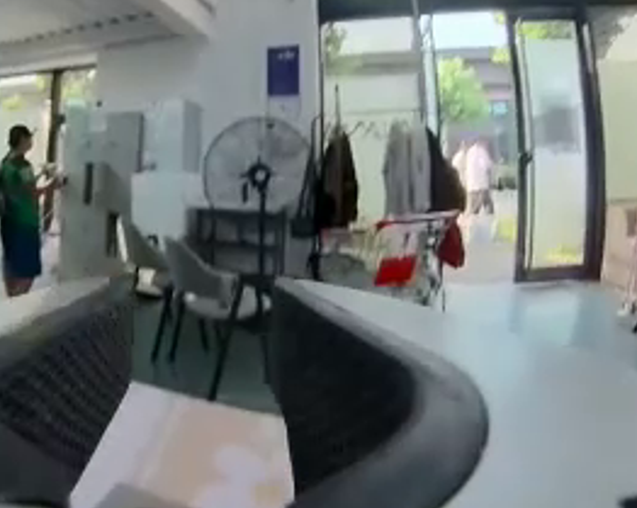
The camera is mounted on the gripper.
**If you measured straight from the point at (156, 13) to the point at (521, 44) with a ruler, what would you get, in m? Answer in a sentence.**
The distance is about 3.35 m.

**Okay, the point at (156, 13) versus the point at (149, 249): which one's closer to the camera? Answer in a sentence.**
The closer one is the point at (149, 249).

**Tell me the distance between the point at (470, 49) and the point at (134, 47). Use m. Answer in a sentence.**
I get 3.34 m.

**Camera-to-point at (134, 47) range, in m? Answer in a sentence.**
It's 2.98 m away.

